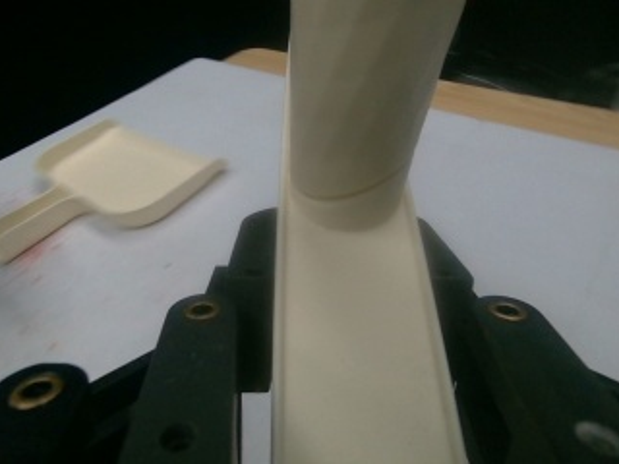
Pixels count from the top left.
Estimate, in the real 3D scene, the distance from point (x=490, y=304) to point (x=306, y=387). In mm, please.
35 mm
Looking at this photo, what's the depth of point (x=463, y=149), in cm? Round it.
35 cm
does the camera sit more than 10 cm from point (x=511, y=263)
yes
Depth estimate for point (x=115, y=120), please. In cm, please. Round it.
44 cm
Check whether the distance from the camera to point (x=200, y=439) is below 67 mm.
yes
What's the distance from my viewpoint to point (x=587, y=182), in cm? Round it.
30 cm
